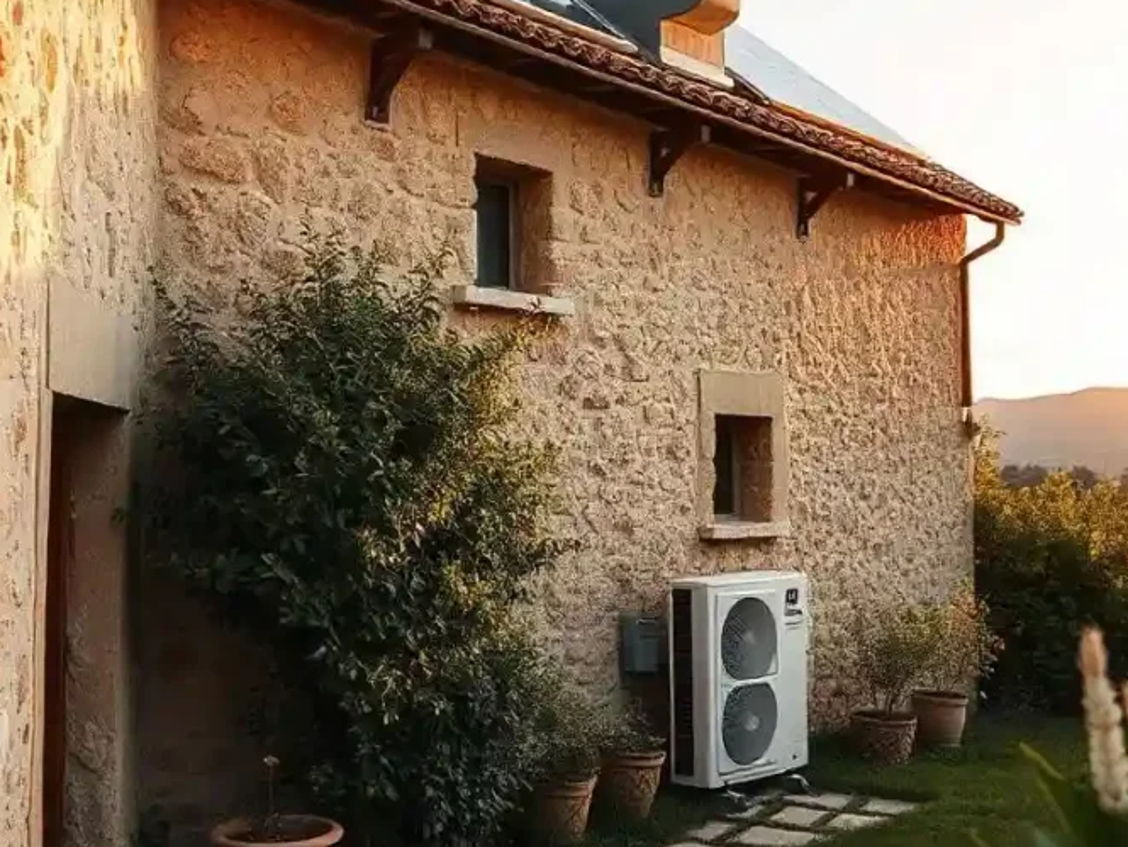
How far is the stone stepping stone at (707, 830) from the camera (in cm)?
700.8
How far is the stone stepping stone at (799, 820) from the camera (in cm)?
732.8
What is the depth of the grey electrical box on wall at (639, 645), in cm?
768.4
